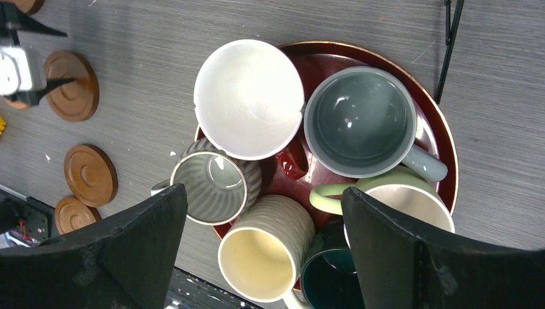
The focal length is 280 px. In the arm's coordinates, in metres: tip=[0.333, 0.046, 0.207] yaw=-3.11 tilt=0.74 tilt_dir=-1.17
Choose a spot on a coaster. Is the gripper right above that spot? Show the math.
Coaster: pixel (89, 170)
Going straight down, the gripper lands at: (317, 142)
Error right in the picture ≈ -0.381 m
Error up in the picture ≈ -0.064 m
Picture right, in the arm's axes = (cos(yaw), sin(yaw)) = (cos(-3.11), sin(-3.11)) = (-1.000, -0.032)
Picture up, in the arm's axes = (-sin(yaw), cos(yaw)) = (0.032, -1.000)
Move = error right × picture right + error up × picture up = -0.381 × (-1.000, -0.032) + (-0.064) × (0.032, -1.000) = (0.379, 0.076) m
Goal = tip + move = (0.333, 0.046) + (0.379, 0.076) = (0.712, 0.122) m
Length of the move = √(0.379² + 0.076²) = 0.387 m
Lined up (within 0.02 m)? 0.387 ≥ 0.02, so no
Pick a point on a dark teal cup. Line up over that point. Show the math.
Dark teal cup: pixel (330, 284)
Going straight down, the gripper lands at: (317, 142)
Error right in the picture ≈ 0.025 m
Error up in the picture ≈ -0.159 m
Picture right, in the arm's axes = (cos(yaw), sin(yaw)) = (cos(-3.11), sin(-3.11)) = (-1.000, -0.032)
Picture up, in the arm's axes = (-sin(yaw), cos(yaw)) = (0.032, -1.000)
Move = error right × picture right + error up × picture up = 0.025 × (-1.000, -0.032) + (-0.159) × (0.032, -1.000) = (-0.030, 0.158) m
Goal = tip + move = (0.333, 0.046) + (-0.030, 0.158) = (0.303, 0.204) m
Length of the move = √((-0.030)² + 0.158²) = 0.161 m
Lined up already (within 0.02 m)? 0.161 ≥ 0.02, so no
